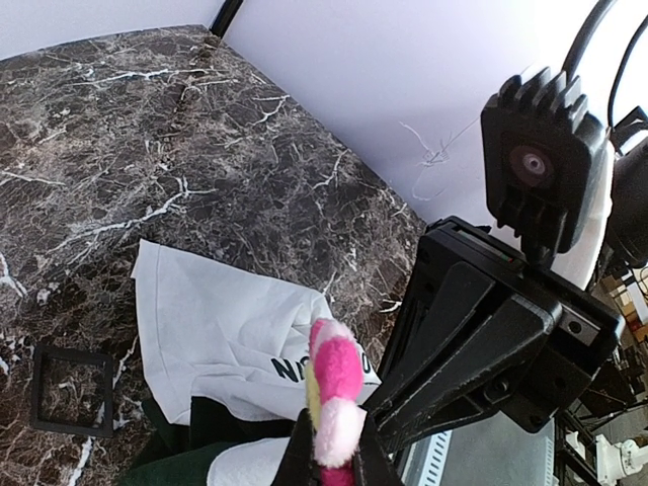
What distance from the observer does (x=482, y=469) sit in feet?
1.374

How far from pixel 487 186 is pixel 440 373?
6.5 cm

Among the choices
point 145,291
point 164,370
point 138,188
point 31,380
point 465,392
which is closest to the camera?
point 465,392

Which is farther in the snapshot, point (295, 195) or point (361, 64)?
point (361, 64)

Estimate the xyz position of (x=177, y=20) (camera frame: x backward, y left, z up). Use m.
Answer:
(-0.610, 0.308, 0.479)

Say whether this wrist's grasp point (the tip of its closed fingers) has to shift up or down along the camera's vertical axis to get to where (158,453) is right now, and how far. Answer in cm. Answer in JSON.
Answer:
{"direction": "down", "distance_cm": 12.1}

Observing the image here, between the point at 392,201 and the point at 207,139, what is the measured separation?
15.21 inches

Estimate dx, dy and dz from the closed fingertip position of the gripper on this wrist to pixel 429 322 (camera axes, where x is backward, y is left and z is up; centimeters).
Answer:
(-3.2, -3.9, 2.3)

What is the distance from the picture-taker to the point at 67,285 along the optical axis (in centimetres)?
26.2

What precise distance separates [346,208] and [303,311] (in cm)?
26.4

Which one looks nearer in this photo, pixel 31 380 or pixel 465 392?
pixel 465 392

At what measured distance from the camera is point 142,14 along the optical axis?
51.2cm

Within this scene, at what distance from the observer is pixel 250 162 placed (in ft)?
1.670

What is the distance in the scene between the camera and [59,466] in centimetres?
17.7

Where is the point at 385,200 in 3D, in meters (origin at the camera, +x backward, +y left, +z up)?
(-0.681, -0.131, 0.079)

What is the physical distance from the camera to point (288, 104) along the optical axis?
675 millimetres

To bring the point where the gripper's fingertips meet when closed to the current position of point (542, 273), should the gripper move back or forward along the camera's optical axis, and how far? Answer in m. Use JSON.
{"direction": "forward", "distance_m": 0.032}

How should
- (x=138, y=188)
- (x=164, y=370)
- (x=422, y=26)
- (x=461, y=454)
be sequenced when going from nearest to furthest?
1. (x=164, y=370)
2. (x=138, y=188)
3. (x=461, y=454)
4. (x=422, y=26)

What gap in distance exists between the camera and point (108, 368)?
0.243m

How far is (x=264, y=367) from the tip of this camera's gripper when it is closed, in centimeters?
22.7

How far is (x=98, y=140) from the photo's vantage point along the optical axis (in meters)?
0.364

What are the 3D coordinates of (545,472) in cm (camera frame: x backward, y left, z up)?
(-49.9, -46.7, -47.7)

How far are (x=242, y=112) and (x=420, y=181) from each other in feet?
1.370

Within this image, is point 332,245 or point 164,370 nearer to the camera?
point 164,370

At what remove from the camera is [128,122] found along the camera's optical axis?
1.336 ft

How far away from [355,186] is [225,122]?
265 mm

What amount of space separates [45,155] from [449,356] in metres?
0.433
